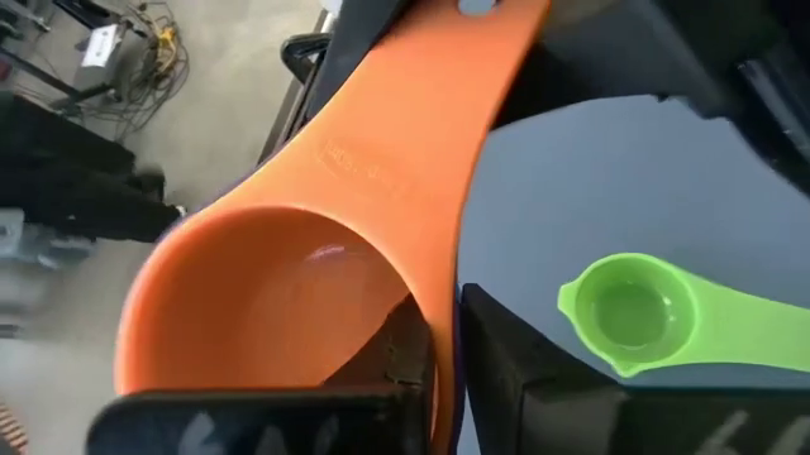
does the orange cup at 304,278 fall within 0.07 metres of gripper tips Yes
